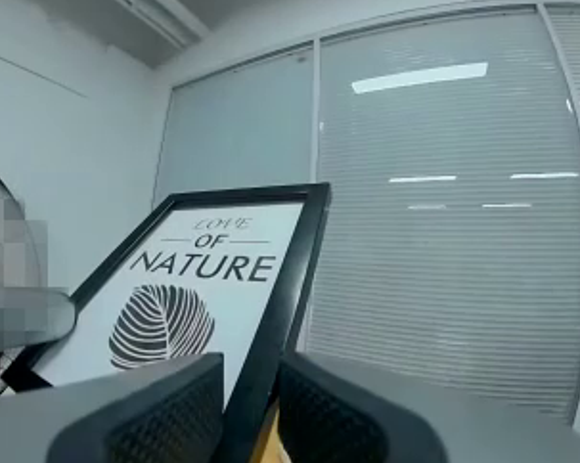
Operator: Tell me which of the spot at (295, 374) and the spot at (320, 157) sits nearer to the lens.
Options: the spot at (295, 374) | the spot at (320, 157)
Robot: the spot at (295, 374)
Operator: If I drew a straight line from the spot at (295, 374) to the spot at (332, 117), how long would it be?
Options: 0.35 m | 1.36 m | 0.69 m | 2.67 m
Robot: 1.36 m
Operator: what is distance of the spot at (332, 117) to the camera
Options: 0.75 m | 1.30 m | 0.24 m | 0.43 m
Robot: 1.30 m
